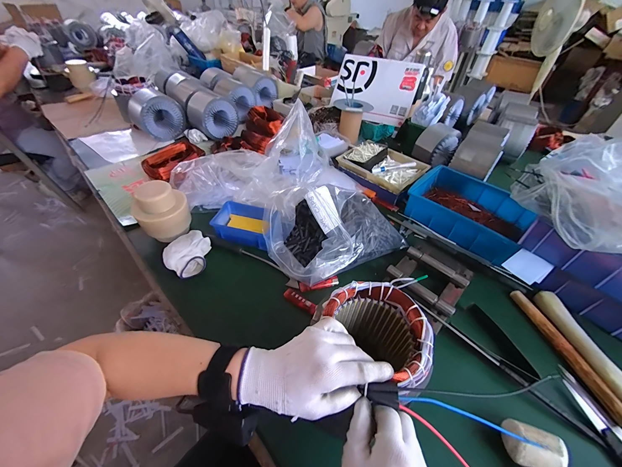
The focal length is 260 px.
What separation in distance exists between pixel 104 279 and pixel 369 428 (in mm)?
1710

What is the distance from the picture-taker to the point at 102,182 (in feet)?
2.656

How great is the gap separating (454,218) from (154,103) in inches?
42.85

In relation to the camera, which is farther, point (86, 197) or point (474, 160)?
point (86, 197)

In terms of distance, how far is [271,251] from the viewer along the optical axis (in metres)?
0.590

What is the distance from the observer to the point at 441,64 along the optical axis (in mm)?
1910

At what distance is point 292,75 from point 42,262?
197.1 centimetres

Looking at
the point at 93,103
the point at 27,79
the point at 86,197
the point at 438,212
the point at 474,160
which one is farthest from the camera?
the point at 86,197

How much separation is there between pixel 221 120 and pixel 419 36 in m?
1.644

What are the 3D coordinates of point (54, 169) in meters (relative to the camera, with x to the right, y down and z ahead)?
(-1.838, -0.462, 1.877)

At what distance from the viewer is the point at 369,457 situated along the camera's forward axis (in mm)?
239

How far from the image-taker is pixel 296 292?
0.550 meters

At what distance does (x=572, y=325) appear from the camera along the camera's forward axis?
0.500m

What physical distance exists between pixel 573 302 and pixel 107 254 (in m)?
1.998

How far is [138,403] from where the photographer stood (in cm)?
107.9

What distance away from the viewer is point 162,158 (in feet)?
2.791

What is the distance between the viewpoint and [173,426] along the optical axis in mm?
1031

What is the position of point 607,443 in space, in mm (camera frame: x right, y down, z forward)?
(439, 310, 387)

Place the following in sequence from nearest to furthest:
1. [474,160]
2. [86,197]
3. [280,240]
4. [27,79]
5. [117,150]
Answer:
[280,240] → [474,160] → [117,150] → [27,79] → [86,197]

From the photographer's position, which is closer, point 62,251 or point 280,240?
point 280,240

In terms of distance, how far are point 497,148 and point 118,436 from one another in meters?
1.669

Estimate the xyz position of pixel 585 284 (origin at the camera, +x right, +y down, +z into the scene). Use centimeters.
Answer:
(53.7, 9.9, 51.2)

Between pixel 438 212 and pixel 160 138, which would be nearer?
pixel 438 212
